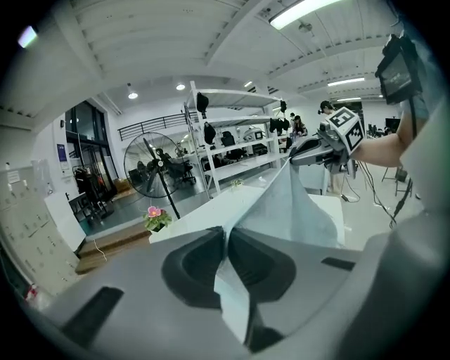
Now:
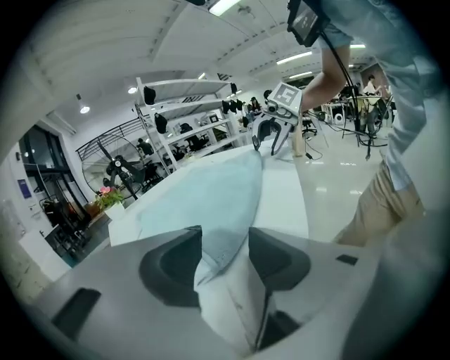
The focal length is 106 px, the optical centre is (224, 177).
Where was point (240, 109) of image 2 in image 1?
[286, 129]
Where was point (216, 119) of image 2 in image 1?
[260, 136]
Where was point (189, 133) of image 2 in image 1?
[233, 148]
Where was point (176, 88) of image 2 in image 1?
[227, 98]
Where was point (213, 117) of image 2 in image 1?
[258, 133]
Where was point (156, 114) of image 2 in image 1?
[206, 124]
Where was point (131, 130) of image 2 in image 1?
[173, 123]
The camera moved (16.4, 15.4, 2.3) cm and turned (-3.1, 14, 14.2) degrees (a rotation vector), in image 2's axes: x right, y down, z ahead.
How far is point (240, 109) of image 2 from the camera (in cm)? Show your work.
Match in image 1: (286, 129)
Lens distortion: too large to triangulate
Estimated depth ≈ 219.9 cm
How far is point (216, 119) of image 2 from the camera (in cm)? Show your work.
Match in image 1: (260, 136)
Lens distortion: small
With the camera's turn undone = (260, 136) rotated by (3.1, -14, -14.2) degrees = (222, 127)
Shift in y = 127 - 119 = 8 px, too small to triangulate
Estimated depth ≈ 198.1 cm
